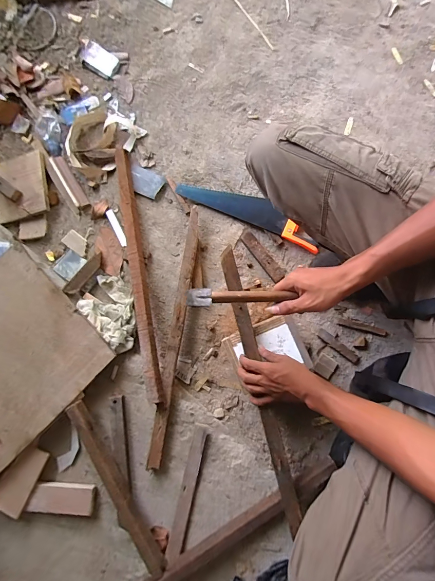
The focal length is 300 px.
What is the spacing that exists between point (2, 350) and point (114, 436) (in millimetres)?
317

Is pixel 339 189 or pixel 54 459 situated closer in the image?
pixel 339 189

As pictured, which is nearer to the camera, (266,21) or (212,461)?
(212,461)

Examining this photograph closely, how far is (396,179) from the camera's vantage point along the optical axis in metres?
0.407

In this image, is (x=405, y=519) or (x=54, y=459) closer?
(x=405, y=519)

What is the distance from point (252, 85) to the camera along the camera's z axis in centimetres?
82.3

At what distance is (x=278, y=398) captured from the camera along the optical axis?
0.576 m

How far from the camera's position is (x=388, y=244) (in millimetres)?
389

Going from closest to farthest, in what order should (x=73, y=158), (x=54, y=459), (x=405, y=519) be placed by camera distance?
(x=405, y=519) → (x=54, y=459) → (x=73, y=158)

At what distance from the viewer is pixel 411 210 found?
40.9 centimetres

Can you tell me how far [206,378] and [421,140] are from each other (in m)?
0.830

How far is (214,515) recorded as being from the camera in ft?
2.172

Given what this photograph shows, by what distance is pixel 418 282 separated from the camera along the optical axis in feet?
1.398

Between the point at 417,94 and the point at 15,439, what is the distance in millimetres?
1304

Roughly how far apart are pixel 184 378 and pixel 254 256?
1.113 feet

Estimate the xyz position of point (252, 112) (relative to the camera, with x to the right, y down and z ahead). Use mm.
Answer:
(102, -510, 809)

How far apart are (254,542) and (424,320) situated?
56.6cm

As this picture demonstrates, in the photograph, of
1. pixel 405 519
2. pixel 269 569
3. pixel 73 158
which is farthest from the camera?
pixel 73 158

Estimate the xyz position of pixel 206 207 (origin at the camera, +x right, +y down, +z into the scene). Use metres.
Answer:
(-0.028, -0.223, 0.783)

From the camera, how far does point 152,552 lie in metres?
0.625

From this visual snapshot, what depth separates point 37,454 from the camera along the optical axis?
2.270 feet

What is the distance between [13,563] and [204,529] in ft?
1.319

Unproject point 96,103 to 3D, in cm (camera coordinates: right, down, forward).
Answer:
(-34.6, -53.9, 83.5)
